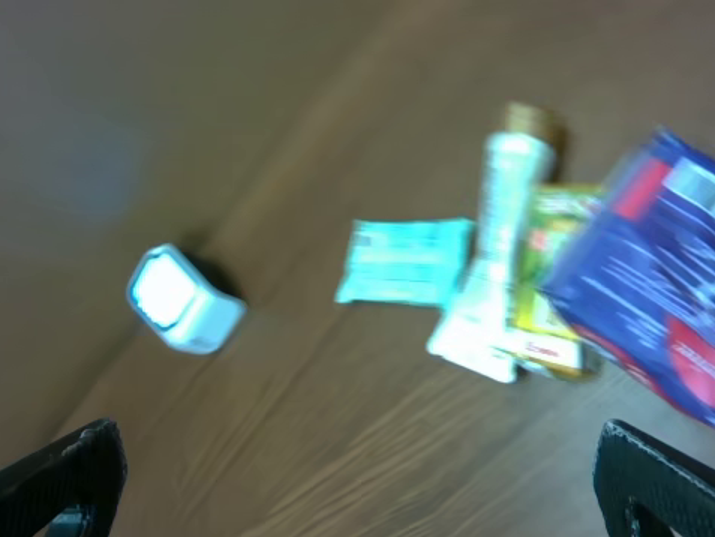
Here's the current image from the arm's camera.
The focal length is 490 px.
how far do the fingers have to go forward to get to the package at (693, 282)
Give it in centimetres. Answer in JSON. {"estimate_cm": 16.5}
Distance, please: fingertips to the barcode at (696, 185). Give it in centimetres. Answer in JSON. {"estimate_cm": 26.9}
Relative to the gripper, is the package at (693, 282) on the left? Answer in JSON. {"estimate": false}
